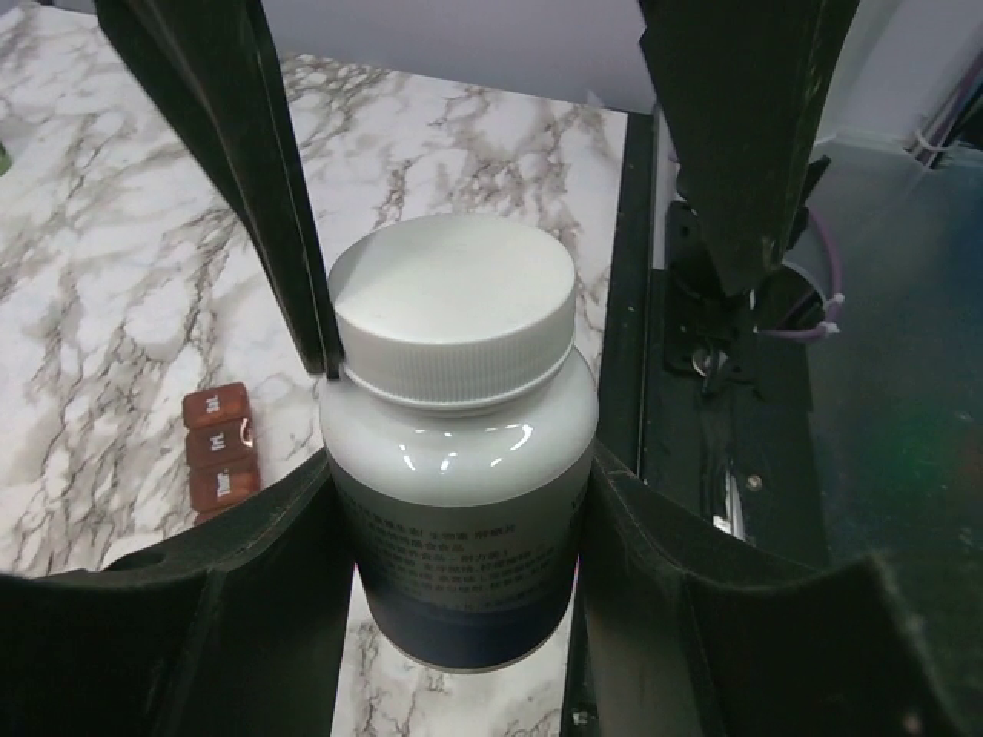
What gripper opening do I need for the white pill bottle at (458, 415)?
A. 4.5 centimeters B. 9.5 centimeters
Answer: A
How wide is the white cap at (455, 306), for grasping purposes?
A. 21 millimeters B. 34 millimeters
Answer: B
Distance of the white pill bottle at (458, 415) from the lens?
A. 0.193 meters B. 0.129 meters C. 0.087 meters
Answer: C
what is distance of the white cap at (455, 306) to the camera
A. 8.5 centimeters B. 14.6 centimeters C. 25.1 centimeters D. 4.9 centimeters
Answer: A
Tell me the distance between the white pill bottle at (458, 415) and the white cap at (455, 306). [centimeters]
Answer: 1.6 centimeters
